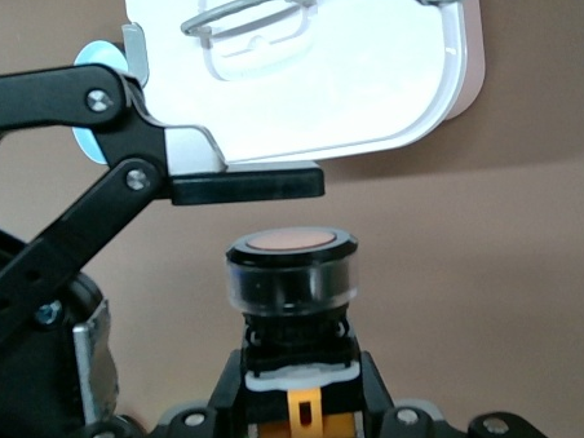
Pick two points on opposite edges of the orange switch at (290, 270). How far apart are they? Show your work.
Physical size: about 3.0 cm
Opposite edges: (228, 274), (349, 268)
Size in pixels = sqrt((349 - 228)^2 + (274 - 268)^2) = 121 px
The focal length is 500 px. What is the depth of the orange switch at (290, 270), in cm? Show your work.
Distance = focal length * physical size / size in pixels = 500 * 3.0 / 121 = 12.4 cm
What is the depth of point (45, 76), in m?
0.105
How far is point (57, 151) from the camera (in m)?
0.876
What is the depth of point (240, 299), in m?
0.122
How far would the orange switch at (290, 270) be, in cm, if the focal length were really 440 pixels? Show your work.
Distance = focal length * physical size / size in pixels = 440 * 3.0 / 121 = 10.9 cm
